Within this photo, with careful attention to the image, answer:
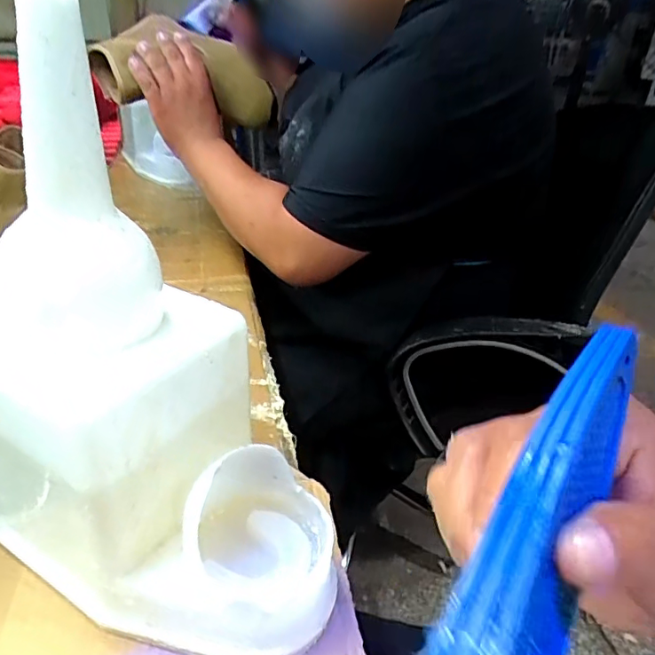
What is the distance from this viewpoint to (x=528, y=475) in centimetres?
15.1

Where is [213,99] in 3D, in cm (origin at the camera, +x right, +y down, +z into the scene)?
(-15.3, -30.5, 72.5)

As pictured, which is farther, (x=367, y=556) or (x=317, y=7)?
(x=367, y=556)

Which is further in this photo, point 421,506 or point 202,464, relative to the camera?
point 421,506

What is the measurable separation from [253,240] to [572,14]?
6.700 feet

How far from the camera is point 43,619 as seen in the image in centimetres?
32.0

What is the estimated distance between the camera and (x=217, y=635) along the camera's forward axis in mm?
300

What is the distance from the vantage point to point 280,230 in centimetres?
62.1

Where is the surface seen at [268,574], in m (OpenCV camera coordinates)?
(-0.035, 0.145, 0.319)

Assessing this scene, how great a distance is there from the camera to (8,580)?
33.7 centimetres

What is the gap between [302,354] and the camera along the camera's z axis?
76.7 cm

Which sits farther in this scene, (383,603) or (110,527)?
(383,603)

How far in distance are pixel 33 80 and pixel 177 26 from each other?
54.8 centimetres

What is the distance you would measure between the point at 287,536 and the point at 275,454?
54mm

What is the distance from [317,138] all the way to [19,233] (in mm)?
488

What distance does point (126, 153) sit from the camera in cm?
110.5

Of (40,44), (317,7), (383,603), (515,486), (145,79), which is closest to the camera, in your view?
(515,486)

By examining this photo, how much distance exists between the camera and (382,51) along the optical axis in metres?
0.56

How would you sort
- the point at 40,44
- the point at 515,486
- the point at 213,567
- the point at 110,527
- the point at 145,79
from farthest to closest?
the point at 145,79
the point at 213,567
the point at 110,527
the point at 40,44
the point at 515,486

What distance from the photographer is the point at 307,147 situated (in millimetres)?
705

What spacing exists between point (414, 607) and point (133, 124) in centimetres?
109.8

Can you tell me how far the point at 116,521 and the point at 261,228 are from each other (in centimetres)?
41.2

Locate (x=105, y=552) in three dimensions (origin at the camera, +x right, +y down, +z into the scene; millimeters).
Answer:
(-119, 120, 290)
